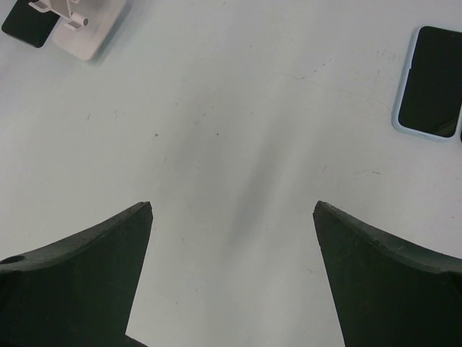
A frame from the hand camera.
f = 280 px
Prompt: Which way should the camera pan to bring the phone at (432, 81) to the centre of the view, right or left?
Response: Right

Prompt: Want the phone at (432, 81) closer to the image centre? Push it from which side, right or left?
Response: Right

